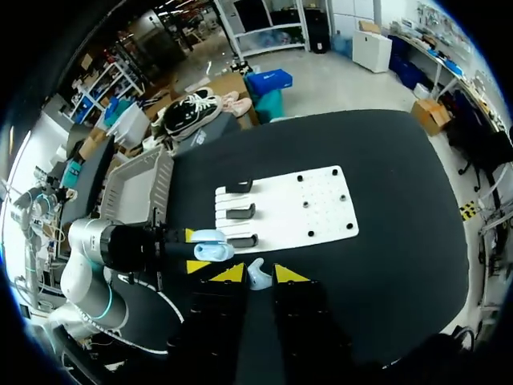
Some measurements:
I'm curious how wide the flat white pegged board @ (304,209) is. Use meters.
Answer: Approx. 0.157 m.
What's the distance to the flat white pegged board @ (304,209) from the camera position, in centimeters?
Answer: Approx. 33.4 cm.
